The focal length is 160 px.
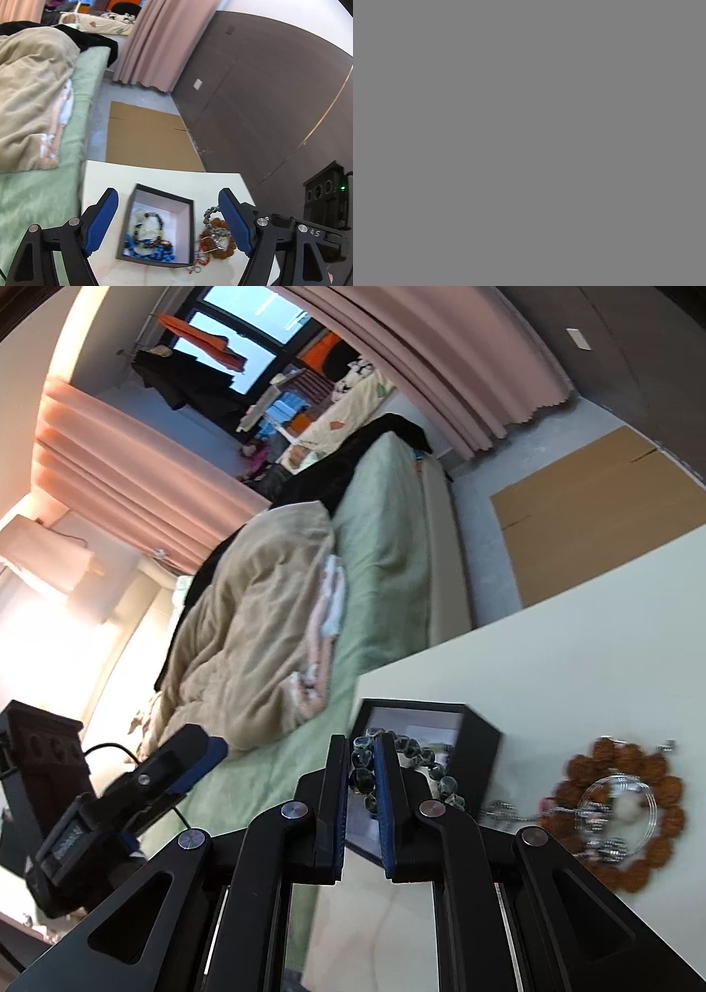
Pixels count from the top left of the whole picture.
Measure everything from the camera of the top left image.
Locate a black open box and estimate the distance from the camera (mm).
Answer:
(188, 228), 226 mm

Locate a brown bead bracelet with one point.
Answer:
(219,250)

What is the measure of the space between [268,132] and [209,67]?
807mm

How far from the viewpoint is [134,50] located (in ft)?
4.05

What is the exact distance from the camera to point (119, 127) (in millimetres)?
1046

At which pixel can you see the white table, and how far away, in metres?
[166,177], 0.345 metres

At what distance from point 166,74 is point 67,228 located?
1684mm

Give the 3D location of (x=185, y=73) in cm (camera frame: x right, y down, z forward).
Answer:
(10.9, -75.5, 158.2)

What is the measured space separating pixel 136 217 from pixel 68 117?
0.29 metres

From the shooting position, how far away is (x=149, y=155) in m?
0.99

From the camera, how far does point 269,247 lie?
0.05 meters

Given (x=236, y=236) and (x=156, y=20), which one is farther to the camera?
(x=156, y=20)

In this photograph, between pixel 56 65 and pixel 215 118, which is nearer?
pixel 56 65

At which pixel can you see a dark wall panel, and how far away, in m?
[268, 98], 0.752 m

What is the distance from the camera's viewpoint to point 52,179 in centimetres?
21.0

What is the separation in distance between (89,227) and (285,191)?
0.80 m

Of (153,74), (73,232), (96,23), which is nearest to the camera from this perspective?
(73,232)

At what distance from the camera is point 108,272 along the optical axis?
15.2cm

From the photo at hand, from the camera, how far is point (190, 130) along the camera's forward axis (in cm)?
138.1

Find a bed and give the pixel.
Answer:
(26,200)

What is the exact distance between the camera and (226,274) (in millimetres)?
220

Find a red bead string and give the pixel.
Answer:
[202, 248]

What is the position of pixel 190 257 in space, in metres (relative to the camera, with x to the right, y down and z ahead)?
(0.023, 0.168, 0.186)
